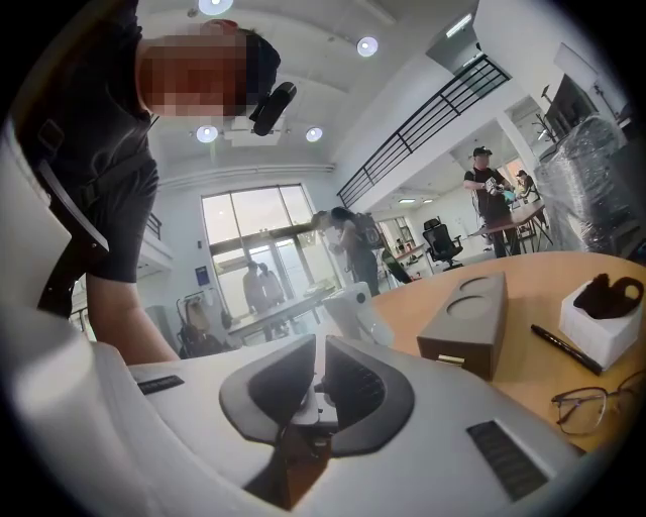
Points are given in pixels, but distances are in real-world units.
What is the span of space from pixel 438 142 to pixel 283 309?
587.1 cm

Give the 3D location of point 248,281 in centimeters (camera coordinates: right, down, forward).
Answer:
(-272.0, 91.4, 524.5)

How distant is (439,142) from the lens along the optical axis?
321.0 centimetres

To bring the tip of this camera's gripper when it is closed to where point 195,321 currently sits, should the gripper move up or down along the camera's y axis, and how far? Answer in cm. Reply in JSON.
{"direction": "down", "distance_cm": 198.1}

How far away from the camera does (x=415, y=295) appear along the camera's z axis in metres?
0.677

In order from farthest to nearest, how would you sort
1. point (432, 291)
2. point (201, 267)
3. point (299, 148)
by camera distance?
point (299, 148) → point (201, 267) → point (432, 291)

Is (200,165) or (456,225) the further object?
(456,225)

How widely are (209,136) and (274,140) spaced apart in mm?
2488

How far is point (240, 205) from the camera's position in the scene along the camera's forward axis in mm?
5722

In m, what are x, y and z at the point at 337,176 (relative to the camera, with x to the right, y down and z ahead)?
(0.791, -4.233, 7.444)

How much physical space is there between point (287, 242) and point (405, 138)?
6.039 meters

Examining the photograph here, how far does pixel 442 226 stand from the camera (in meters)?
3.299

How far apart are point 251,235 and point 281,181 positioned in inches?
119.60

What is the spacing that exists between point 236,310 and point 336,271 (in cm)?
440.2

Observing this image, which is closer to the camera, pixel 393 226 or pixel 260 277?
pixel 260 277

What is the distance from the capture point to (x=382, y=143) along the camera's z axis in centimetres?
484.8

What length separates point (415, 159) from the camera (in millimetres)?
4033

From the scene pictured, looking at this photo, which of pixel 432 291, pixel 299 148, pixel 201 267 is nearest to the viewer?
pixel 432 291

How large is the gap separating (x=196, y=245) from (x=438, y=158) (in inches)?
329.92

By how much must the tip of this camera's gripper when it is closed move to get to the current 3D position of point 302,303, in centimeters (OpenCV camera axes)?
(-28.2, 61.7, 199.4)

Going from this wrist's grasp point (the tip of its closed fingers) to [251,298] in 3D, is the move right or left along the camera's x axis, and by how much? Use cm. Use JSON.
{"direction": "left", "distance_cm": 257.1}

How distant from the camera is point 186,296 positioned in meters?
3.807

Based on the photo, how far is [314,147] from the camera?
7030 mm

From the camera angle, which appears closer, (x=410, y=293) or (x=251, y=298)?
(x=410, y=293)

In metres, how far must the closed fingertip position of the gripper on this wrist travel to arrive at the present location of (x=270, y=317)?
1.989

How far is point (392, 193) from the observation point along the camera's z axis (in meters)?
5.452

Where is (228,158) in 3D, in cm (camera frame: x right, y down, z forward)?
(-394.4, -413.6, 512.2)
